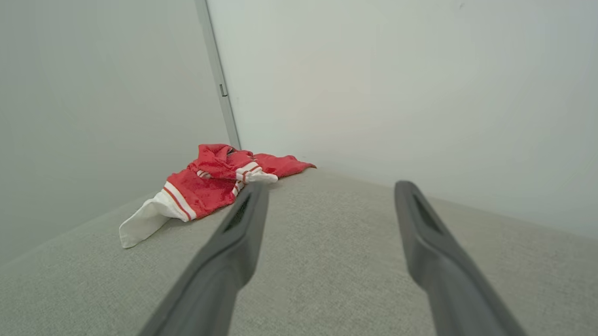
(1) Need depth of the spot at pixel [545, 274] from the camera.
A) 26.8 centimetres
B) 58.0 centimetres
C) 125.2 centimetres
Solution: A)
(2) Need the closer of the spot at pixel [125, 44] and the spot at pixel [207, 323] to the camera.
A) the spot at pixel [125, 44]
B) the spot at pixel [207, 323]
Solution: B)
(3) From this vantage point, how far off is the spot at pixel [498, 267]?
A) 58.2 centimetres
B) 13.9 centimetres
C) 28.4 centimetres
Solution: C)
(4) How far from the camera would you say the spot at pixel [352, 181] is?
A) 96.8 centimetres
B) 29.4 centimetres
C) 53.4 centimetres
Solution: C)
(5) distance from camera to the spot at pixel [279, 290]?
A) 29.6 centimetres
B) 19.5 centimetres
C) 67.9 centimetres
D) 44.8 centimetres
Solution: A)
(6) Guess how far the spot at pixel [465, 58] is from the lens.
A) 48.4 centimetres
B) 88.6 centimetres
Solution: A)
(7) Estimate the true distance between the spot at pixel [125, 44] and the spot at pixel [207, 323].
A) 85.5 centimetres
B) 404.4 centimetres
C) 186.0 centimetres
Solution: A)
